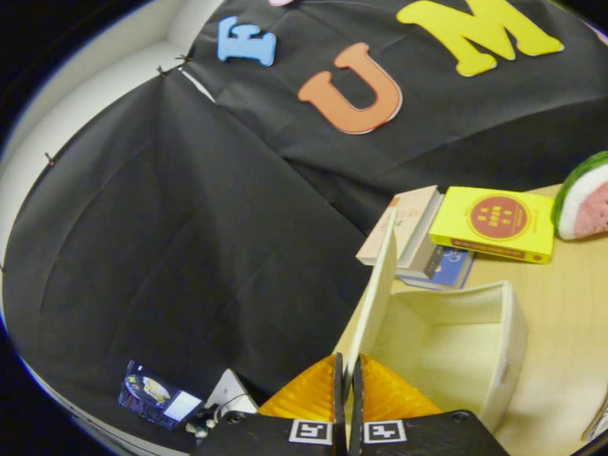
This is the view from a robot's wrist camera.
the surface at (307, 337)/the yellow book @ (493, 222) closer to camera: The yellow book @ (493, 222).
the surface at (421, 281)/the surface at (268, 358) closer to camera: The surface at (421, 281).
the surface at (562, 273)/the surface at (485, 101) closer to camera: The surface at (562, 273).
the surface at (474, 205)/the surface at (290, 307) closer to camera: The surface at (474, 205).
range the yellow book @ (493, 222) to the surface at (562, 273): 19.5 centimeters.
